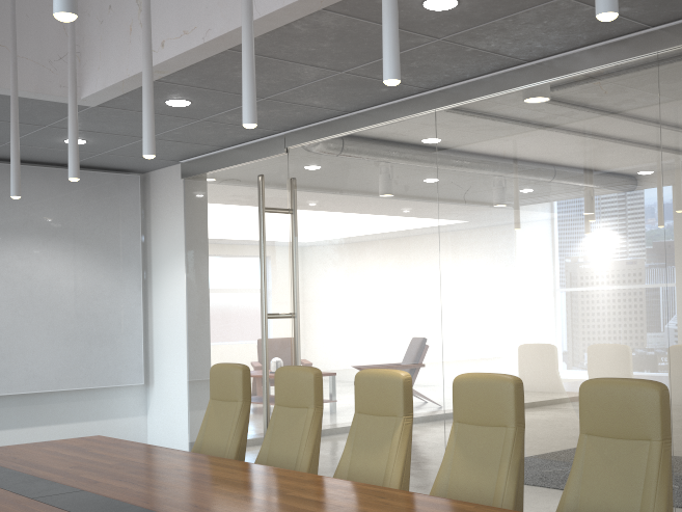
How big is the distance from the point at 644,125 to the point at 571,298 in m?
1.27

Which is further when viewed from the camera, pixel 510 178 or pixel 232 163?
pixel 232 163

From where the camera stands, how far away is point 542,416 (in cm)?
651

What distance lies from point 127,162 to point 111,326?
6.18 feet

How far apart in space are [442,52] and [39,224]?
5.67 meters

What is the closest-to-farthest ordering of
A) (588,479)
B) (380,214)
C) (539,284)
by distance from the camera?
(588,479) → (539,284) → (380,214)

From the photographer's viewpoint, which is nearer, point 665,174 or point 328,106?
point 665,174

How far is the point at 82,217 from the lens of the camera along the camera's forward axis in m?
10.5

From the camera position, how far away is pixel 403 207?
7675 mm

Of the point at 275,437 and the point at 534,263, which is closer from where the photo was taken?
the point at 275,437

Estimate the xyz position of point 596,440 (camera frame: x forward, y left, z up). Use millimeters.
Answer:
(4073, -1147, -830)

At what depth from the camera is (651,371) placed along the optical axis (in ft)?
19.2

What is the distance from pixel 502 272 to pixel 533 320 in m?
0.45

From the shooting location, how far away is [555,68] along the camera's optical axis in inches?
254

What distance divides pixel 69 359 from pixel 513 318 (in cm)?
563

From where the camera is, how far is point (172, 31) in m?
6.31

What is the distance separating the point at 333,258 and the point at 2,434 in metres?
4.37

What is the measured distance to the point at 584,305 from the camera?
6.25m

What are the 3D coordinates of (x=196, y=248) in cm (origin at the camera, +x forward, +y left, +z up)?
(1022, 159, 8)

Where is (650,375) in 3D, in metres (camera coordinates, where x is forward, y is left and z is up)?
(5.84, -1.99, -0.77)

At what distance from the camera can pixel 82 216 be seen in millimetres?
10540

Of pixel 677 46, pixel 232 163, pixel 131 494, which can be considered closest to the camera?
pixel 131 494

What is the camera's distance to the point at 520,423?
4473mm
